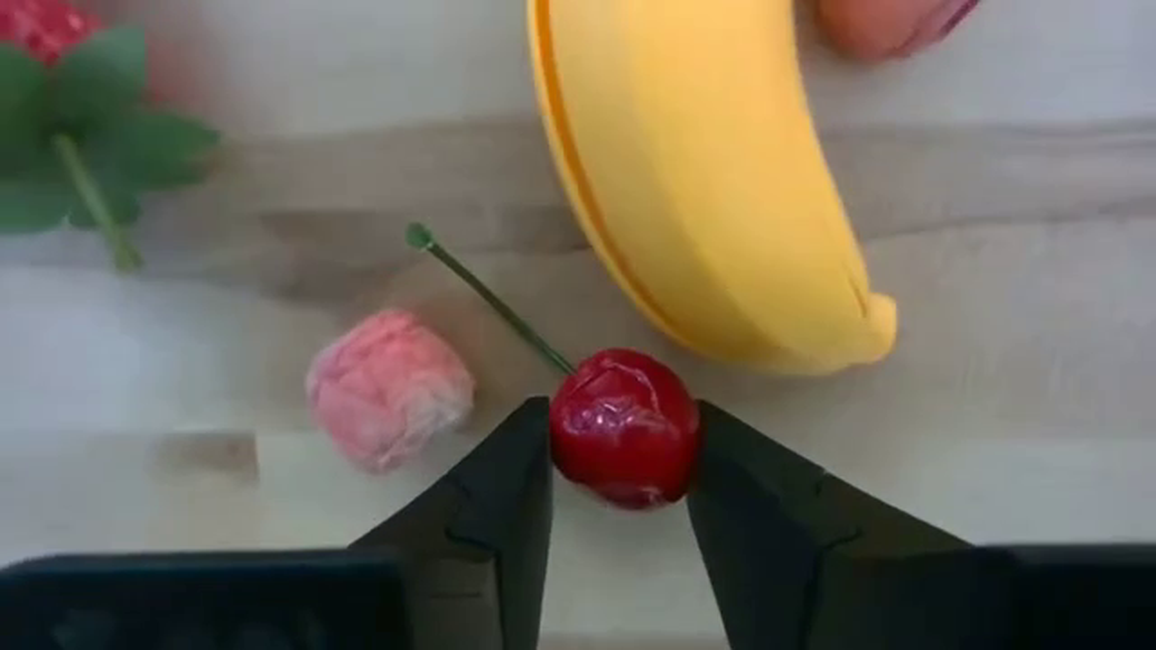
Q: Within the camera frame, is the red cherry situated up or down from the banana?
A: Down
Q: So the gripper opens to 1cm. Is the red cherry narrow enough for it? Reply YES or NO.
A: NO
